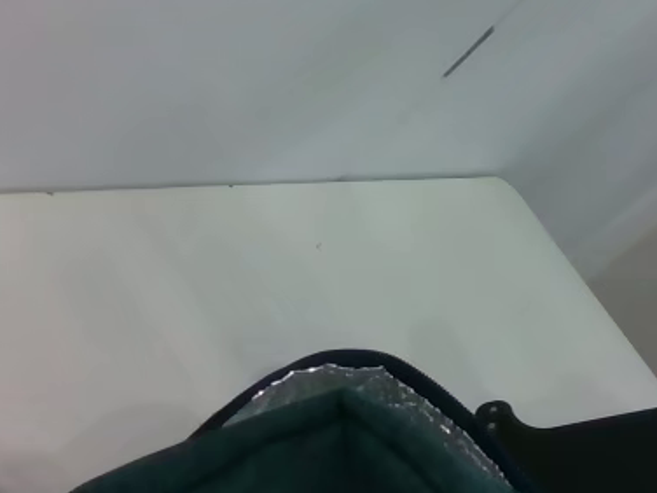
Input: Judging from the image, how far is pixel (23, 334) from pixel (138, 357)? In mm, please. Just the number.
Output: 56
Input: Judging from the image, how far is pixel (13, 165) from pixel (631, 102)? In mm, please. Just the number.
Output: 604
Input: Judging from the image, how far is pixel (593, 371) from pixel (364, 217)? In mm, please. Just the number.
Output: 231
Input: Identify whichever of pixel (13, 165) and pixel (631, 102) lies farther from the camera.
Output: pixel (631, 102)
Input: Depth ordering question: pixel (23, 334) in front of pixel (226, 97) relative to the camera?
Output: yes
